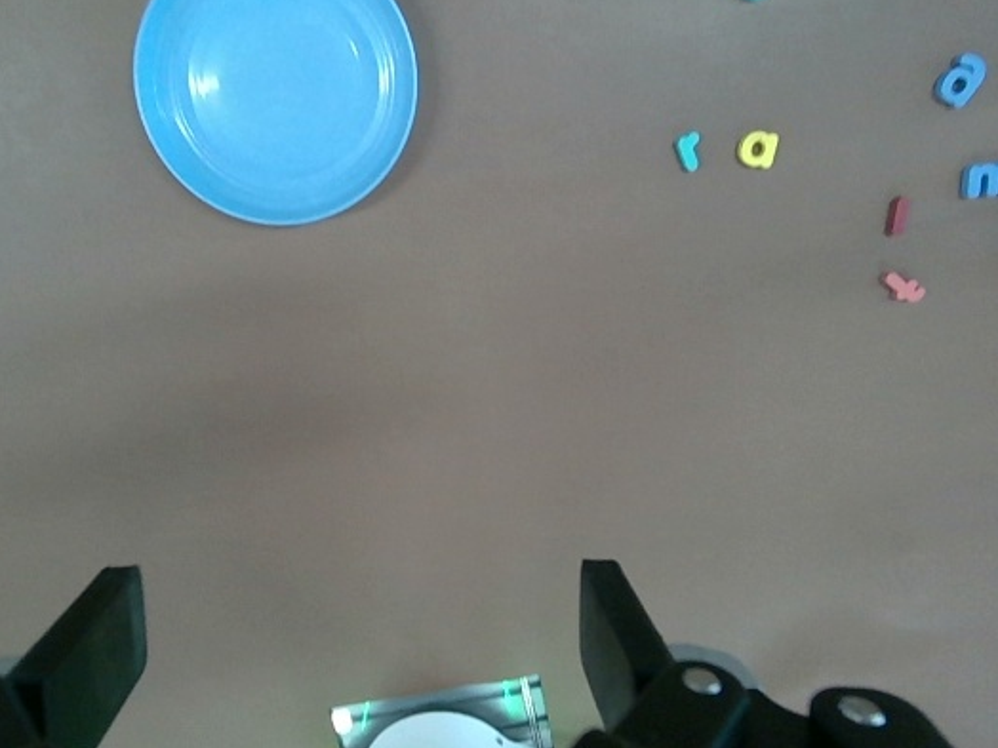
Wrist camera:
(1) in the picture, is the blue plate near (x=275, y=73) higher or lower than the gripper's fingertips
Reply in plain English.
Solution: The blue plate near (x=275, y=73) is higher in the picture.
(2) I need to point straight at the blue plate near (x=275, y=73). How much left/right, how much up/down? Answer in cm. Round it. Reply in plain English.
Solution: In the wrist camera view, aligning the jaws with the blue plate takes a move of 9 centimetres left and 19 centimetres up.
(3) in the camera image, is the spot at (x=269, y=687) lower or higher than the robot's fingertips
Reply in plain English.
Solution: In the camera image, the spot at (x=269, y=687) appears lower than the robot's fingertips.
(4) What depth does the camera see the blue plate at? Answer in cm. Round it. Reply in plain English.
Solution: By my estimate, the blue plate is 52 centimetres from the camera.
